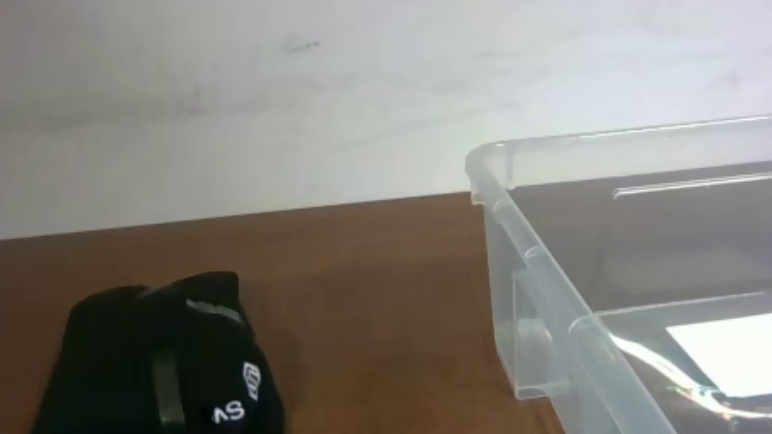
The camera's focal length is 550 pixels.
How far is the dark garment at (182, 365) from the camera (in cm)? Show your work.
True size ≈ 12.4 cm
Opposite edges: (46, 394), (260, 350)
Size in pixels = √((260 - 46)² + (394 - 350)²) = 218 px
Depth = focal length · true size / size in pixels = 550 · 12.4 / 218 = 31.3 cm
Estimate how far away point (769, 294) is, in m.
0.40
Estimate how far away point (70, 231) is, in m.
0.63
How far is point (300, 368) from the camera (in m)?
0.38
